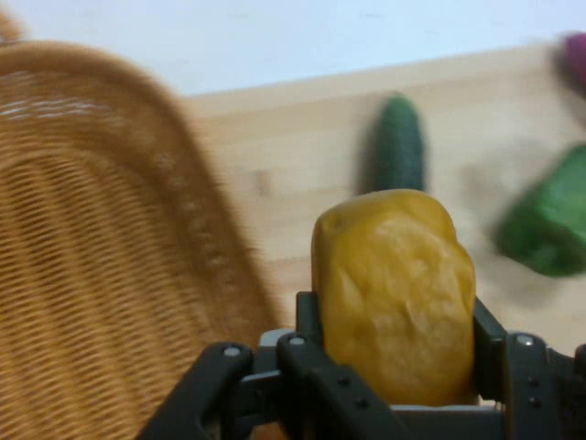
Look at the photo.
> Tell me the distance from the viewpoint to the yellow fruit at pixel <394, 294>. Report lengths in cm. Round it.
Close to 15cm.
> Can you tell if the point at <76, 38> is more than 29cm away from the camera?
yes
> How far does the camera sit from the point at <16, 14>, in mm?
447mm from the camera.
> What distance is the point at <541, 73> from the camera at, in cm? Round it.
Looks like 43cm.
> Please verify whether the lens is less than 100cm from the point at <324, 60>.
yes
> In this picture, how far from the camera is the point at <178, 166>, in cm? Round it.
38cm from the camera.
